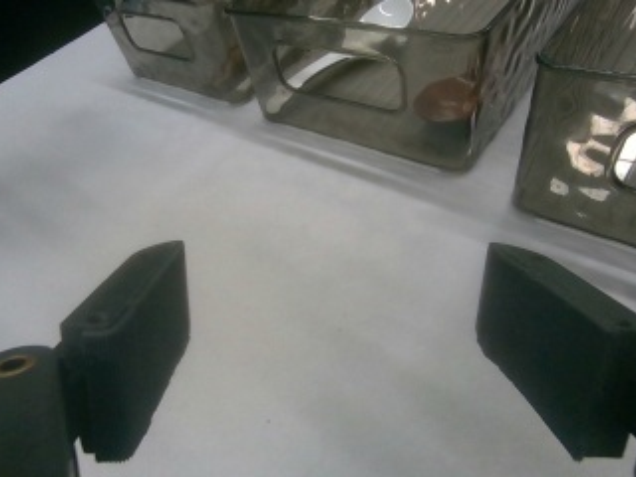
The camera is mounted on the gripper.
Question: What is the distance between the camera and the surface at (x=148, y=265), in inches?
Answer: It's about 3.3 in away.

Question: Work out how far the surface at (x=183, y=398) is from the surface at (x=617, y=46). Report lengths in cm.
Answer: Best guess: 32.2 cm.

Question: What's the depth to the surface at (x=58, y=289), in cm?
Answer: Roughly 23.5 cm.

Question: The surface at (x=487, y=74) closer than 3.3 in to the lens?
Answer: no

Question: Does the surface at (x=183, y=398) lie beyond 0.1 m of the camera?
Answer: yes

